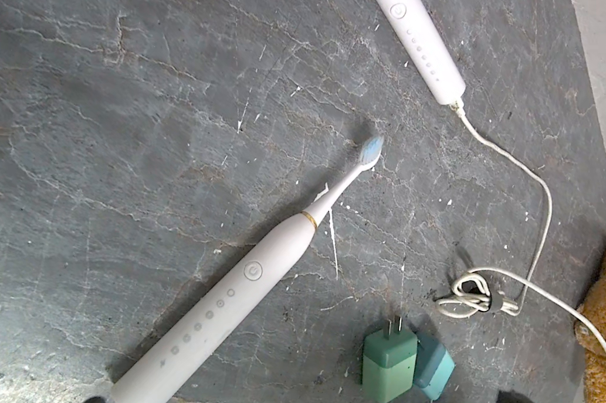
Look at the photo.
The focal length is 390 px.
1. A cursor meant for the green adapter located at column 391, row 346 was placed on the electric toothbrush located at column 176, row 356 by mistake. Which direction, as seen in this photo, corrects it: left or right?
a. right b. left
a. right
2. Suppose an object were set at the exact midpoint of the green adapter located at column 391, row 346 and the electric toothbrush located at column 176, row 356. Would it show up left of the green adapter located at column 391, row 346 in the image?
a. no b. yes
b. yes
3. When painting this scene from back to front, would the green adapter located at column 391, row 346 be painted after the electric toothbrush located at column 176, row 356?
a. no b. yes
a. no
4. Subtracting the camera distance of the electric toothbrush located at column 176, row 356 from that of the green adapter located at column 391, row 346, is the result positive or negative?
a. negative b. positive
b. positive
